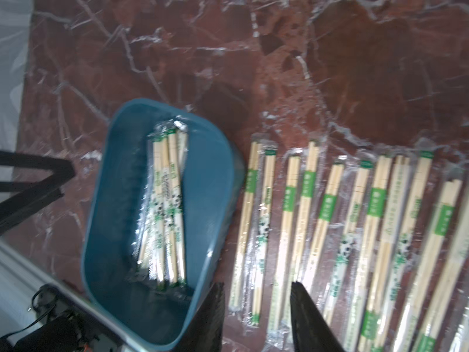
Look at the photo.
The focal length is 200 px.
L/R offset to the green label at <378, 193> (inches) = 4.8 to the right
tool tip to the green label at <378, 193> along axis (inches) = 4.3
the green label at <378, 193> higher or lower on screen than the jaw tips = higher
